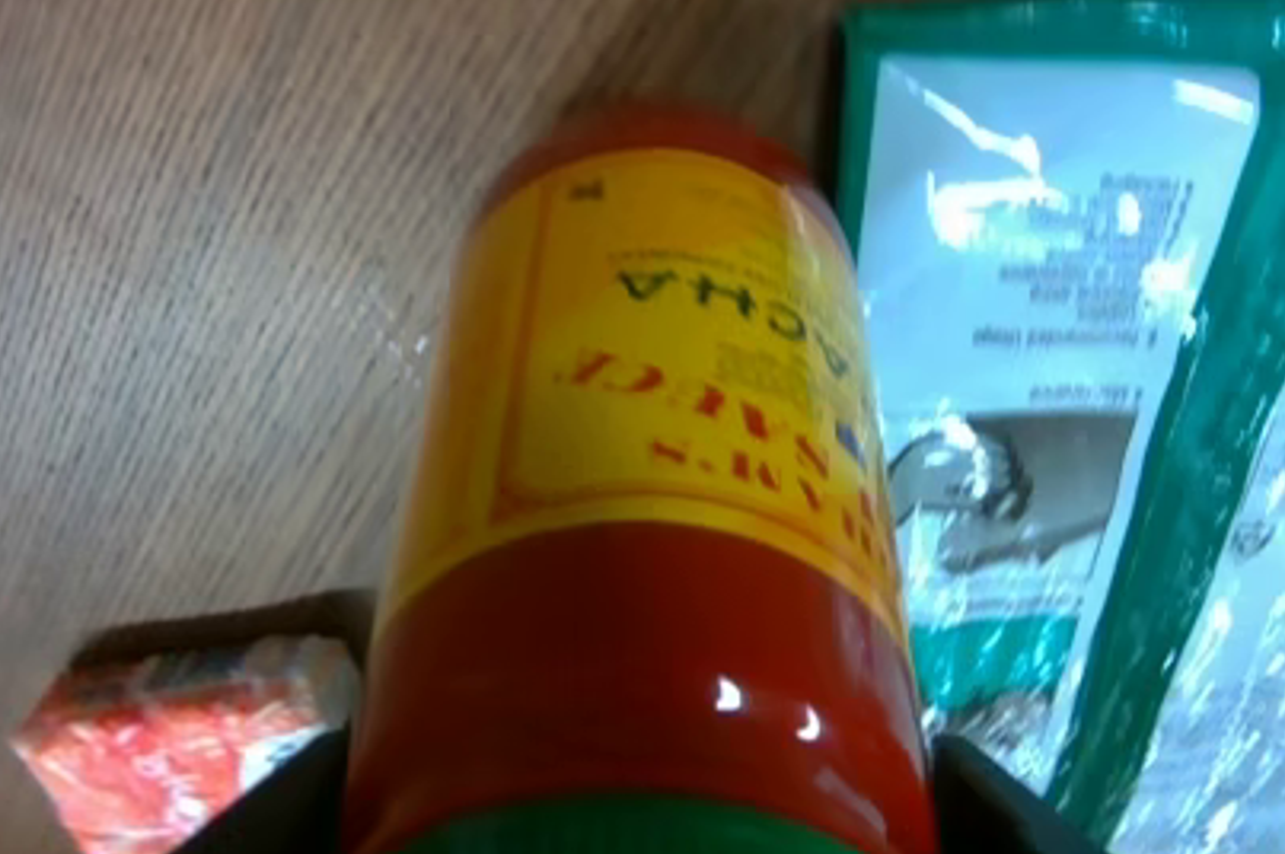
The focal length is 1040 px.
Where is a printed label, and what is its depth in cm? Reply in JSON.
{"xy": [648, 383], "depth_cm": 9.8}
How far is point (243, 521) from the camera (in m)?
0.22
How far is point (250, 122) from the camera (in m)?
0.18
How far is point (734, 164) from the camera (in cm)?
13.0
